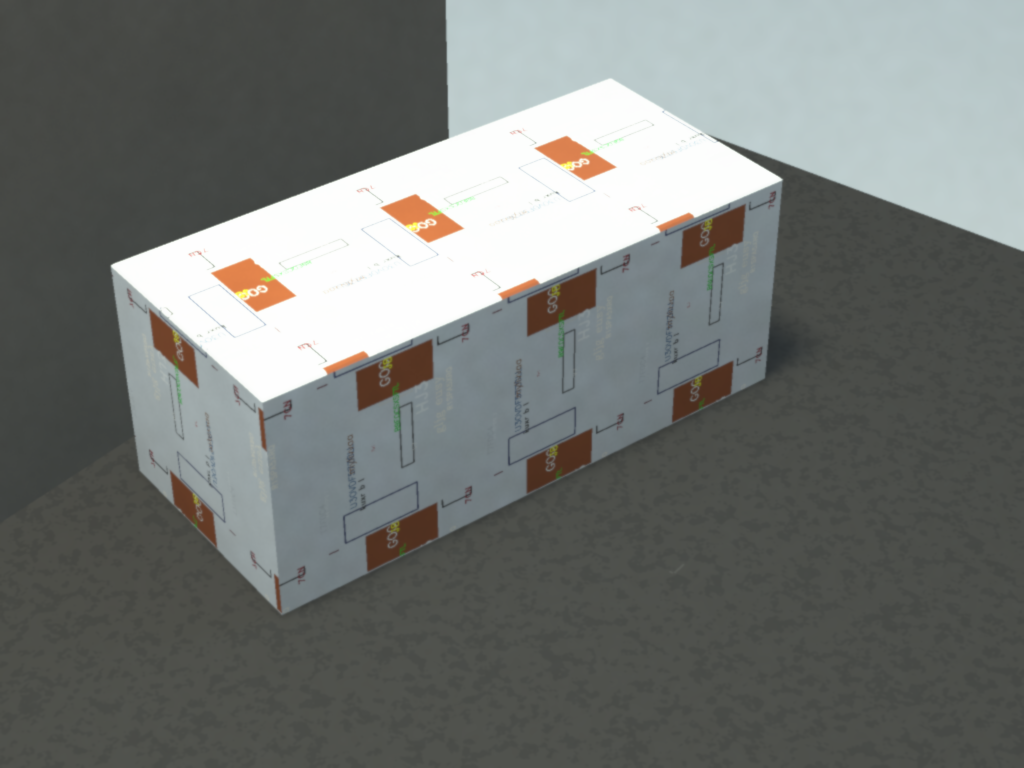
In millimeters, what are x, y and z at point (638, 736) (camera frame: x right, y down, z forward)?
(41, 116, 668)

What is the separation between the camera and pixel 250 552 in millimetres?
716

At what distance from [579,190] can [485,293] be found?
0.077 meters

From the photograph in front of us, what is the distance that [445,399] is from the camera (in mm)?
712

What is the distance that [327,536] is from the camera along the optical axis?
0.709 metres

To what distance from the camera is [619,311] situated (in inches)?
29.46

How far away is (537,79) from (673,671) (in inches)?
79.77

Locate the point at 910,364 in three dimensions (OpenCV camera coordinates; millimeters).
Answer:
(164, -8, 835)

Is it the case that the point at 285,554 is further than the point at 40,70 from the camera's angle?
No

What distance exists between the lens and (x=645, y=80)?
8.707 ft

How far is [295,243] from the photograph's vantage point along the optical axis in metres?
0.734

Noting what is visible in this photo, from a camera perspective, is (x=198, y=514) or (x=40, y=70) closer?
(x=198, y=514)

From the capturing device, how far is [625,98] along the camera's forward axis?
0.821 metres

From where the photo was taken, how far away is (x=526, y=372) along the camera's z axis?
2.403 feet

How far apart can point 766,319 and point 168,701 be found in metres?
0.283

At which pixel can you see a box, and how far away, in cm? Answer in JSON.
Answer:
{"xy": [444, 333], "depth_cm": 69.6}

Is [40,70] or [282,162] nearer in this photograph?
[40,70]

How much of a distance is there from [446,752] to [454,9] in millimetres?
2254
